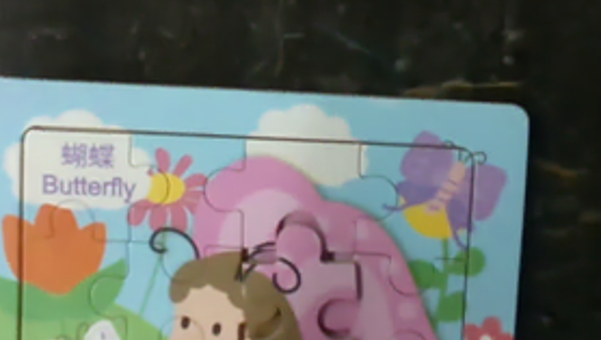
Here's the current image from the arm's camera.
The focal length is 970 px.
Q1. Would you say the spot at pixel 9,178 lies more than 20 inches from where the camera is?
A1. Nope

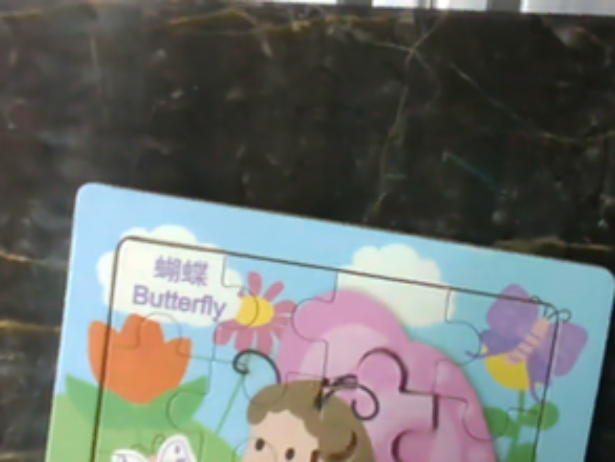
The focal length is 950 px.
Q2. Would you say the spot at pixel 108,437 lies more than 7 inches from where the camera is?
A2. Yep

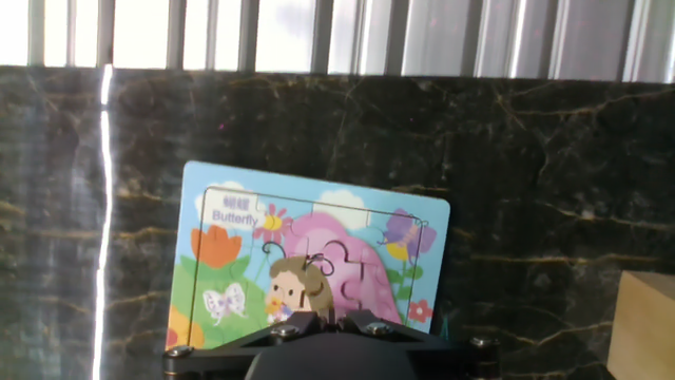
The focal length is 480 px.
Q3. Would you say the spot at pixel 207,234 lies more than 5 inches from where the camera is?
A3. Yep

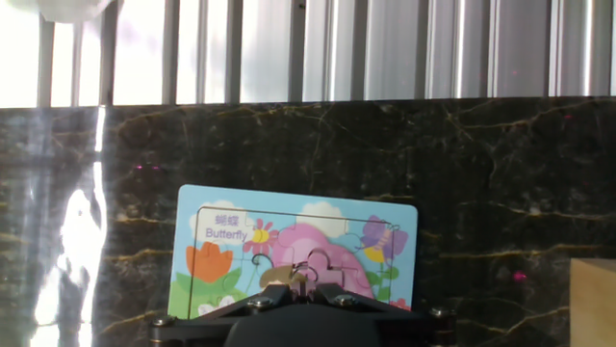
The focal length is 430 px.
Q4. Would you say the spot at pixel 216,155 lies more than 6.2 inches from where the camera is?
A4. Yep

